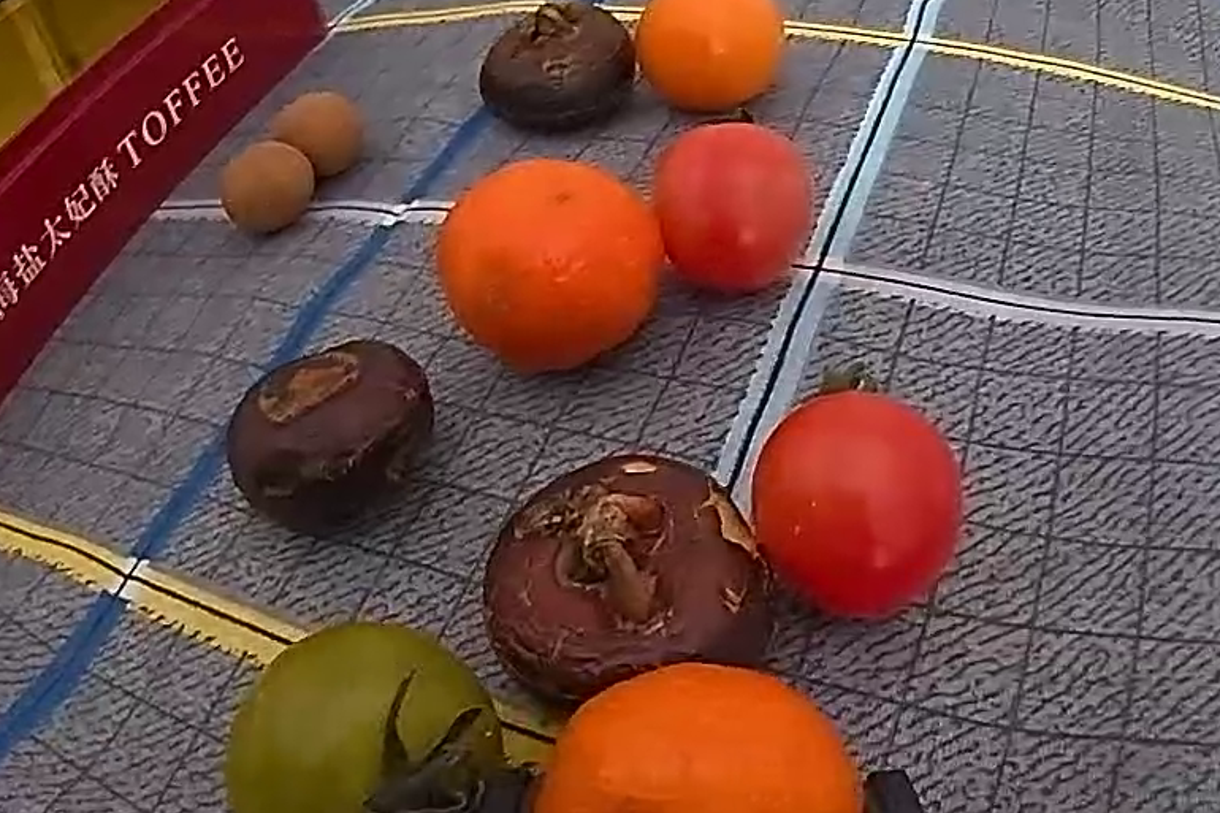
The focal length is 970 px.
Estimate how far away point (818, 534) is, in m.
0.130
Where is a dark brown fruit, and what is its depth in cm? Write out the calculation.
Position in the image: (626, 569)
Endpoints: (484, 601), (756, 546)
Size in pixels = √((756 − 484)² + (601 − 546)²) = 278 px
Real size ≈ 3.8 cm
Distance = focal length × real size / size in pixels = 970 × 3.8 / 278 = 13.3 cm
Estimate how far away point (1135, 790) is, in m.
0.123
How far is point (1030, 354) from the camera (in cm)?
17.2
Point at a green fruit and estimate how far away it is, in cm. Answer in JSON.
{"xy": [363, 742], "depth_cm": 10.9}
